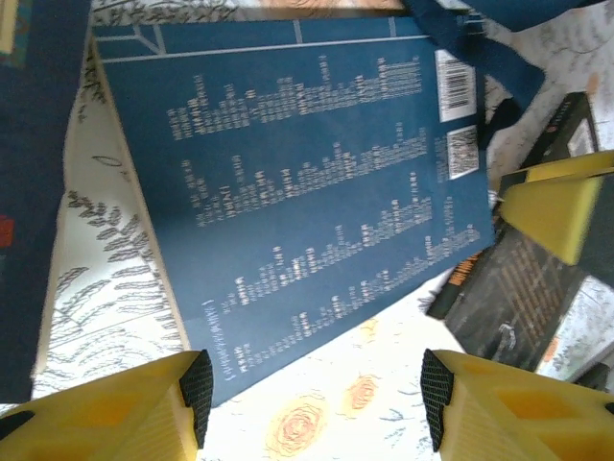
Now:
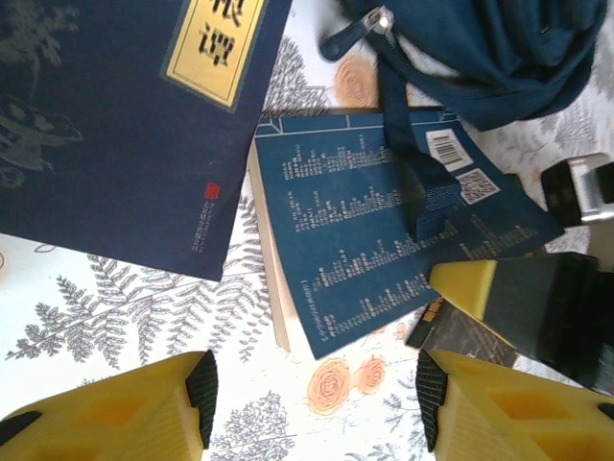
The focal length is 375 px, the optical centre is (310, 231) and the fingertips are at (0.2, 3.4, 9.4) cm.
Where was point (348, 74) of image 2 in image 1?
out of view
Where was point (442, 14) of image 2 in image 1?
out of view
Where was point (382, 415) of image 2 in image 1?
[379, 434]
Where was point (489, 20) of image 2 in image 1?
out of view
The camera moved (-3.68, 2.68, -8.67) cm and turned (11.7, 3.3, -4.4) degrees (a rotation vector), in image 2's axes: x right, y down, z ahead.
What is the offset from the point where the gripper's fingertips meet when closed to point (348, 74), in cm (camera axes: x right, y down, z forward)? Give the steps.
In image 1: out of view, so can't triangulate
Depth by eye ≈ 23.3 cm
Right of the camera = (x - centre x) * depth / focal length = (348 - 310) * 23.3 / 375 = 2.4 cm
Down from the camera = (y - centre y) * depth / focal length = (74 - 231) * 23.3 / 375 = -9.8 cm
From the fingertips = (right, down, depth) - fingertips = (2.4, -9.8, 23.3) - (0.2, 3.4, 9.4) = (2.2, -13.2, 13.9) cm
Would the fingertips close on that exact spot? no
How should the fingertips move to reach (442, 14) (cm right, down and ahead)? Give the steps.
In image 1: out of view, so can't triangulate
Depth by eye ≈ 20.4 cm
Right of the camera ≈ 7.3 cm
Down from the camera ≈ -11.9 cm
From the fingertips = (right, down, depth) - fingertips = (7.3, -11.9, 20.4) - (0.2, 3.4, 9.4) = (7.1, -15.3, 11.0) cm
Would the fingertips close on that exact spot? no
